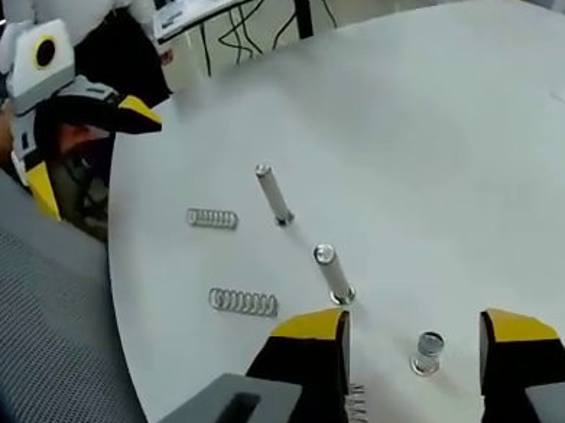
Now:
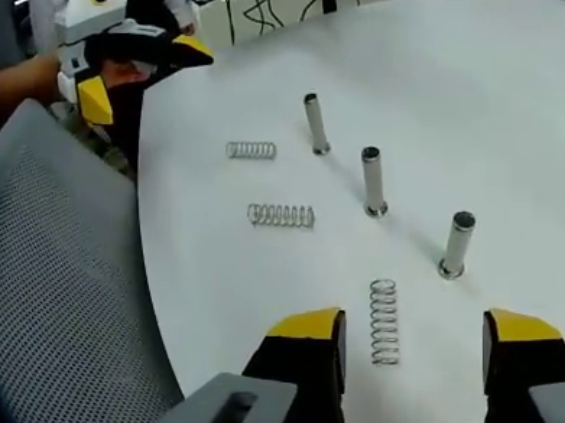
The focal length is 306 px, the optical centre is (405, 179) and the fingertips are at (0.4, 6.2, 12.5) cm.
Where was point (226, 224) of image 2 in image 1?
[191, 304]
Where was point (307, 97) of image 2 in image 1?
[261, 172]
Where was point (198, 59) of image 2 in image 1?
[146, 125]
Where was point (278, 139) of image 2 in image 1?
[240, 203]
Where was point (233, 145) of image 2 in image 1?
[194, 211]
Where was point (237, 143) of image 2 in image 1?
[198, 210]
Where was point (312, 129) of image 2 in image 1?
[271, 201]
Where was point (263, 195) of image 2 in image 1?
[226, 272]
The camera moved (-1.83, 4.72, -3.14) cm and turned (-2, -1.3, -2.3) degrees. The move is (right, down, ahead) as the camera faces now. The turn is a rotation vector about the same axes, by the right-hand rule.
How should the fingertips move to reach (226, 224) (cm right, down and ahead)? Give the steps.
In image 1: (191, 304)
Lens distortion: too large to triangulate
Estimated depth ≈ 21.6 cm
Right of the camera ≈ -14.6 cm
Down from the camera ≈ 3.7 cm
Offset = (right, down, depth) - fingertips = (-14.6, 3.7, 21.6) - (0.4, 6.2, 12.5) = (-15.0, -2.5, 9.1) cm
Would closing now pinch that exact spot? no
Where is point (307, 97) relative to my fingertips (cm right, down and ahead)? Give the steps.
In image 1: (261, 172)
Lens distortion: too large to triangulate
Estimated depth ≈ 23.6 cm
Right of the camera ≈ -8.1 cm
Down from the camera ≈ -6.7 cm
Offset = (right, down, depth) - fingertips = (-8.1, -6.7, 23.6) - (0.4, 6.2, 12.5) = (-8.5, -12.9, 11.1) cm
Would closing now pinch that exact spot? no
